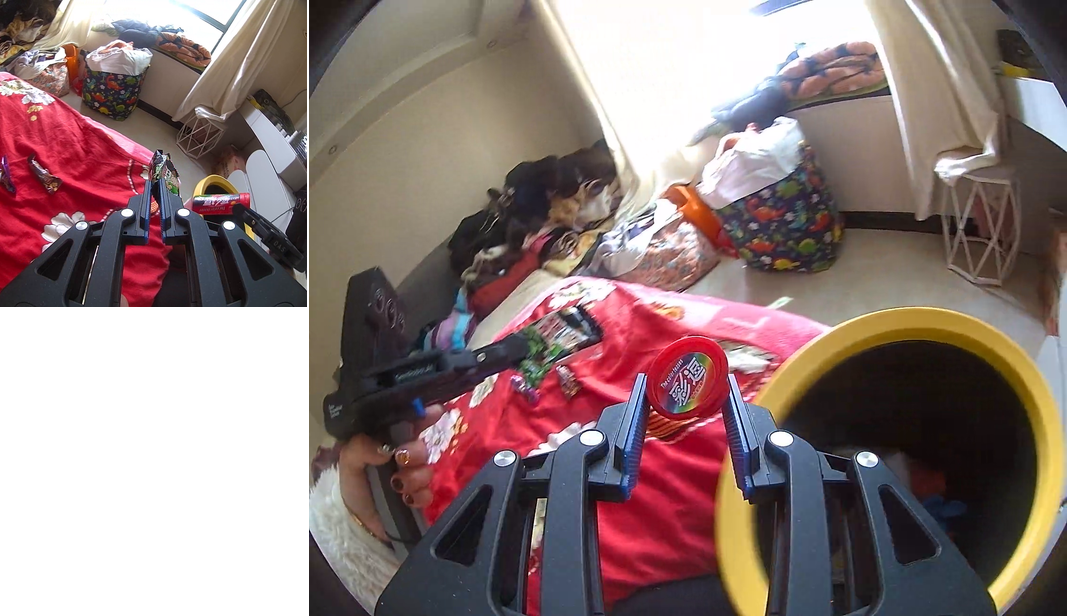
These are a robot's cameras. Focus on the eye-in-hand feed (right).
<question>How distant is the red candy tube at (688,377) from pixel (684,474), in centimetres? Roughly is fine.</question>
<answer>around 16 centimetres</answer>
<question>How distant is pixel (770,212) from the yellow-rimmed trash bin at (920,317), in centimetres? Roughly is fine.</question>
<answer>around 94 centimetres</answer>
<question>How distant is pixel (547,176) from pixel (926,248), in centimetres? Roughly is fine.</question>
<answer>around 205 centimetres</answer>
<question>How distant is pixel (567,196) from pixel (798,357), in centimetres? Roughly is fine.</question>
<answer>around 176 centimetres</answer>
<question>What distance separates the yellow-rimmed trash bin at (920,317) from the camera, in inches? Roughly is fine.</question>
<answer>around 7 inches</answer>
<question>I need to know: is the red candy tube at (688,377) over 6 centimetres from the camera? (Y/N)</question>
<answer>Y</answer>
